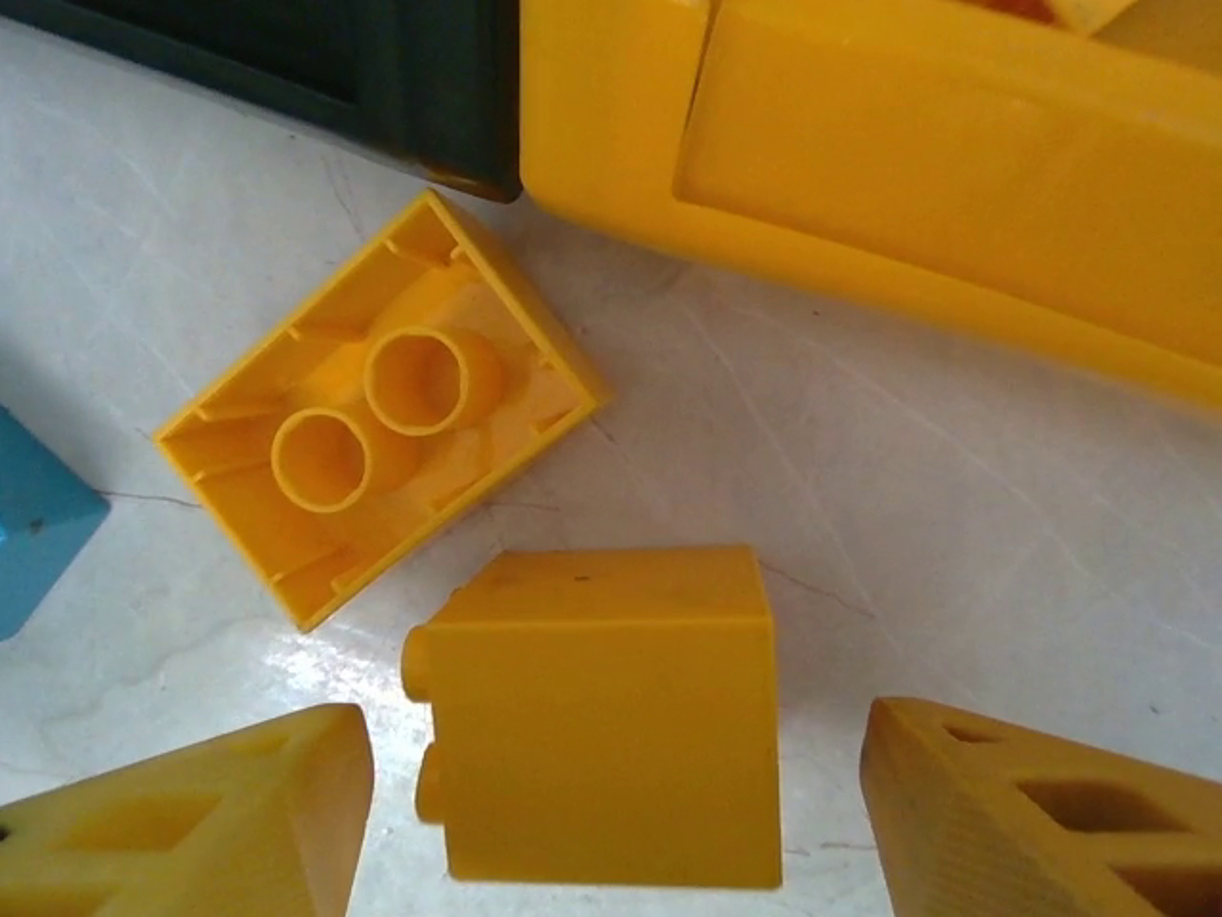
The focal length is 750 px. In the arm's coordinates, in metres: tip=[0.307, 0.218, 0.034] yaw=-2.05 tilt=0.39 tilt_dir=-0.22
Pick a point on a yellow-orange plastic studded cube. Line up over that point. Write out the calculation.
Yellow-orange plastic studded cube: at (602, 707)
Where the gripper would land: (614, 743)
Gap right in the picture ≈ 0.000 m
Gap up in the picture ≈ 0.009 m
Picture right, in the arm's axes = (cos(yaw), sin(yaw)) = (cos(-2.05), sin(-2.05)) = (-0.461, -0.887)
Picture up, in the arm's axes = (-sin(yaw), cos(yaw)) = (0.887, -0.461)
Move = gap right * picture right + gap up * picture up = 0.000 * (-0.461, -0.887) + 0.009 * (0.887, -0.461) = (0.008, -0.004) m
Goal = tip + move = (0.307, 0.218) + (0.008, -0.004) = (0.315, 0.214) m
Distance to move = sqrt(0.008^2 + (-0.004)^2) = 0.009 m
Lined up before moving (within 0.02 m)? 0.009 < 0.02, so yes
